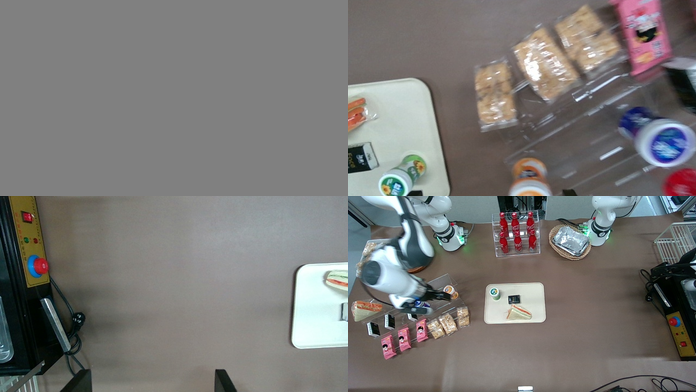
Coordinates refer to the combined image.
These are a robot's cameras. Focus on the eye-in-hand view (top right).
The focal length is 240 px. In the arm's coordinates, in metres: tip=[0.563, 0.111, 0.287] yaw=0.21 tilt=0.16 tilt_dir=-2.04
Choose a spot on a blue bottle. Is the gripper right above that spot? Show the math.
Blue bottle: pixel (659, 138)
Going straight down, the gripper lands at: (520, 99)
Offset right in the picture ≈ 0.165 m
Offset up in the picture ≈ -0.011 m
Picture right, in the arm's axes = (cos(yaw), sin(yaw)) = (cos(0.21), sin(0.21)) = (0.978, 0.208)
Picture up, in the arm's axes = (-sin(yaw), cos(yaw)) = (-0.208, 0.978)
Move = offset right · picture right + offset up · picture up = 0.165 · (0.978, 0.208) + (-0.011) · (-0.208, 0.978) = (0.164, 0.024) m
Goal = tip + move = (0.563, 0.111) + (0.164, 0.024) = (0.727, 0.135) m
Distance to move = √(0.164² + 0.024²) = 0.166 m
Lined up (within 0.02 m)? 0.166 ≥ 0.02, so no
